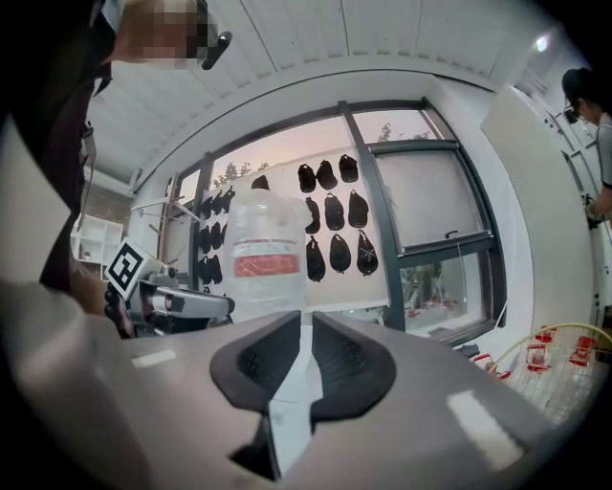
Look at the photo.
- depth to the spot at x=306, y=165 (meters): 1.132
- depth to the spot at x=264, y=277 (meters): 0.369
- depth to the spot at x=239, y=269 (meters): 0.371
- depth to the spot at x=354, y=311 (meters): 0.887
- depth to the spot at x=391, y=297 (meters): 0.751
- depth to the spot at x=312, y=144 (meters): 1.174
